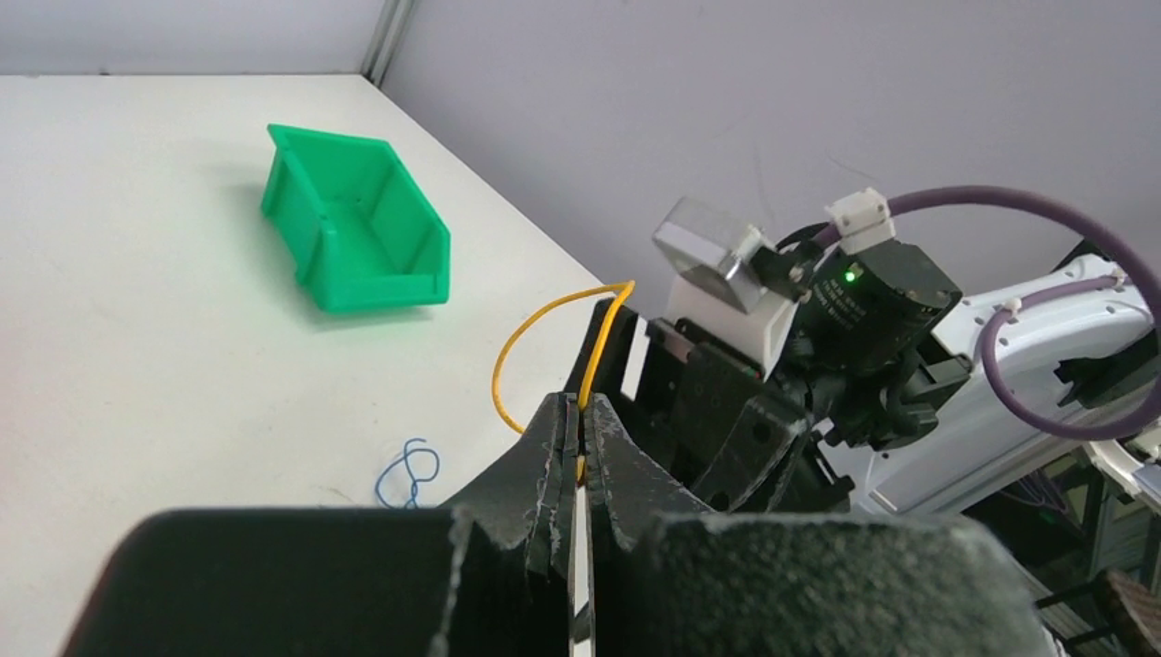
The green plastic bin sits 62 centimetres from the camera.
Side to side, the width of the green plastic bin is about 16 centimetres.
